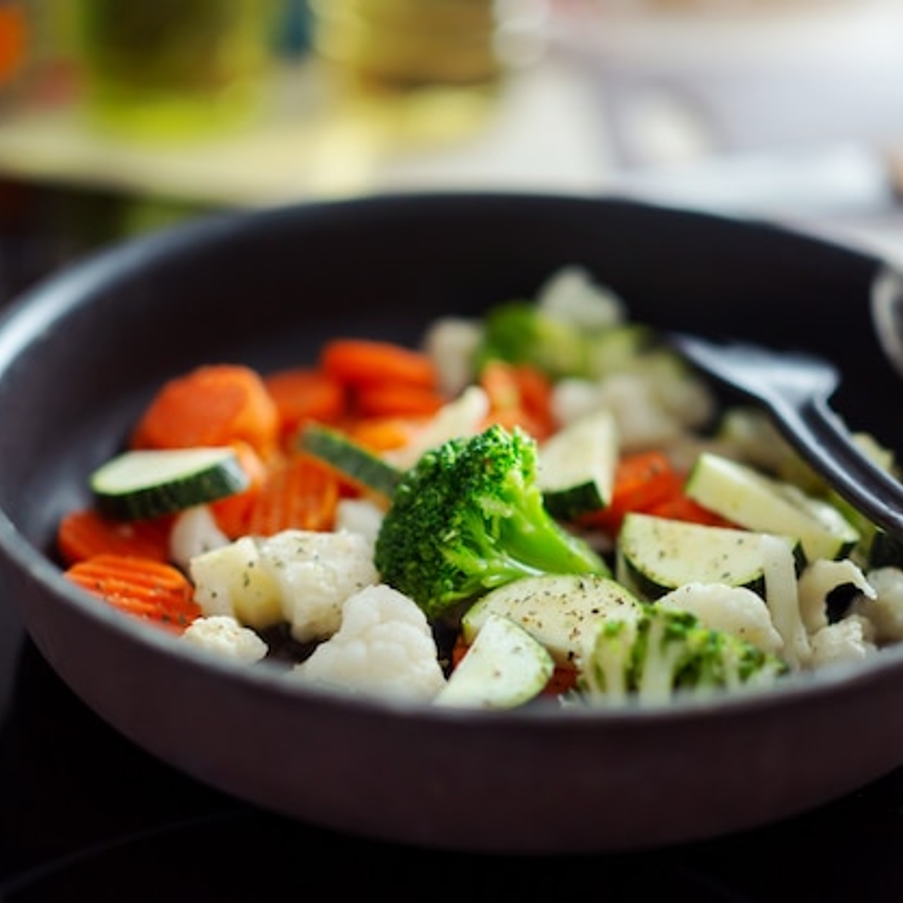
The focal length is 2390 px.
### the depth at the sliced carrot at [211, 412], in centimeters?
59.5

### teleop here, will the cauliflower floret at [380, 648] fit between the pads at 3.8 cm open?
yes

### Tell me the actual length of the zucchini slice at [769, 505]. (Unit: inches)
1.6

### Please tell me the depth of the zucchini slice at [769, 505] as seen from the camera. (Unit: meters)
0.558

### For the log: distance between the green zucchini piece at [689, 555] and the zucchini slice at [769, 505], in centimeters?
3.0

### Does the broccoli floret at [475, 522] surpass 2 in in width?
no

